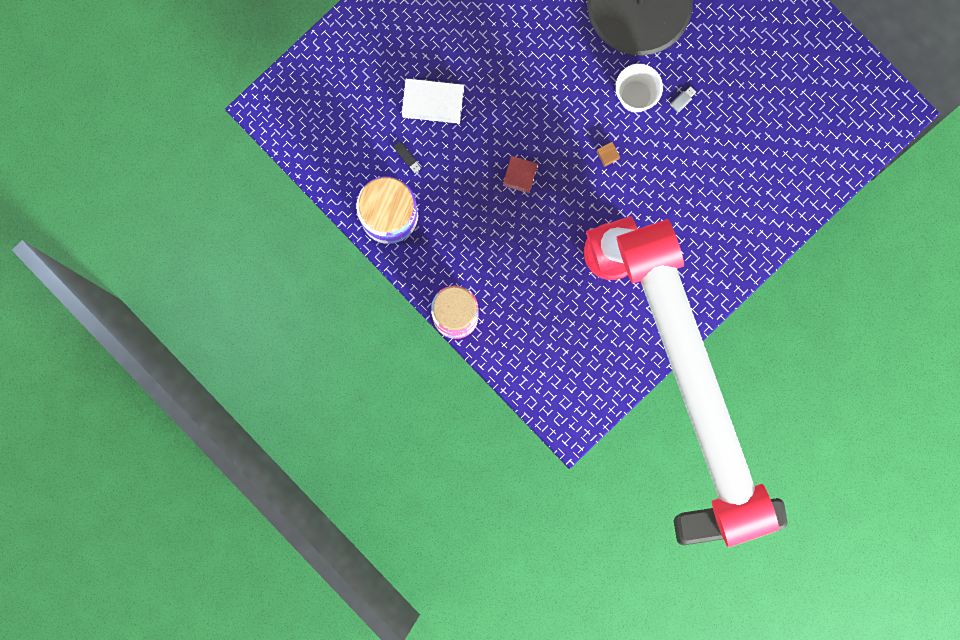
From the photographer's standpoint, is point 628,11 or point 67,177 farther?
point 67,177

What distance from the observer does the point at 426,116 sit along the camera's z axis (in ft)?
12.421

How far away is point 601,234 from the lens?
3660 mm

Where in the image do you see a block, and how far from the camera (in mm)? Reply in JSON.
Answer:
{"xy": [432, 101], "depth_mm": 3779}

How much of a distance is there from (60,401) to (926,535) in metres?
1.544

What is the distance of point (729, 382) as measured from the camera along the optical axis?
14.781ft

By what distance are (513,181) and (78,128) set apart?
3.586 feet

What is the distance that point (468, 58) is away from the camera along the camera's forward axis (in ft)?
12.557

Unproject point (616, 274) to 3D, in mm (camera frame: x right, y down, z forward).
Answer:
(202, -67, 3767)

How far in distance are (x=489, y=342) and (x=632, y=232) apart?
2.037 ft

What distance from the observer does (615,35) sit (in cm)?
381.2

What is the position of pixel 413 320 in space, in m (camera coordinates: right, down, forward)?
(-0.118, 0.001, 4.514)

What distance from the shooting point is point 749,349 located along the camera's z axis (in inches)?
177.55

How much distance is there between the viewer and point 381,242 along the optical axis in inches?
149.48

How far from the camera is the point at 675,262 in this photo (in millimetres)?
3210

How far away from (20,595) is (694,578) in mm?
1184

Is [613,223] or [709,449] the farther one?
[613,223]

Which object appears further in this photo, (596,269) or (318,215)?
(318,215)
